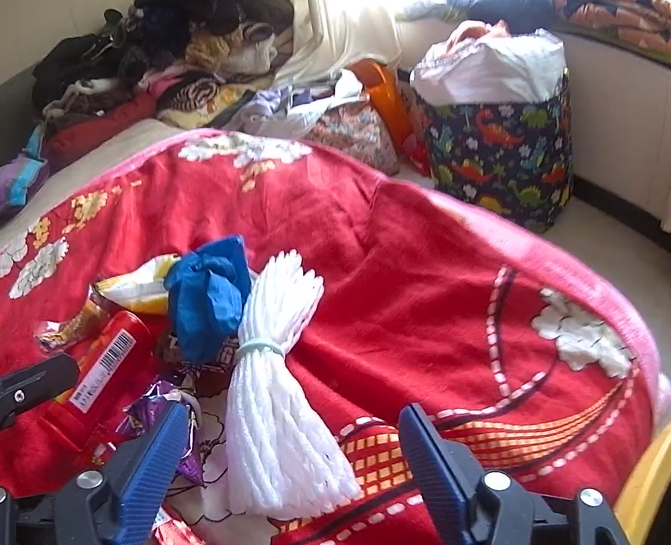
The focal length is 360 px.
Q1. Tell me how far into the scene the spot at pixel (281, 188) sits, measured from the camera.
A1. roughly 32.6 cm

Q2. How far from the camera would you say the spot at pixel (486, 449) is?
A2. roughly 13.7 cm

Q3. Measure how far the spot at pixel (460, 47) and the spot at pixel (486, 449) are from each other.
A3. roughly 105.1 cm

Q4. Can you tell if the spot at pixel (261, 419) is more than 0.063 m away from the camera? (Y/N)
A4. Y

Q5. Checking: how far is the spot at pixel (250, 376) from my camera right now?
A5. roughly 13.9 cm

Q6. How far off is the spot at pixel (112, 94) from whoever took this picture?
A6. roughly 119.7 cm

